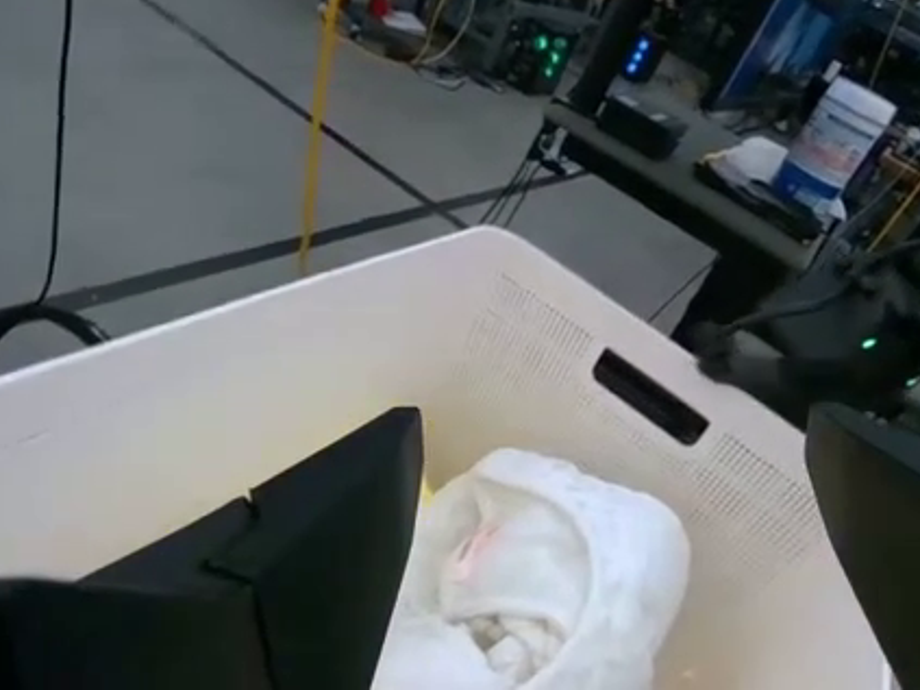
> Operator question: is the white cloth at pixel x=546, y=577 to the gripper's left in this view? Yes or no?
yes
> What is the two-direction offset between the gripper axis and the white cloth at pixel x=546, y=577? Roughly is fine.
left: 1 cm; down: 18 cm
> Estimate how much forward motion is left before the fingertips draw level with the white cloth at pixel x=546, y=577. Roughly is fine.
18 cm
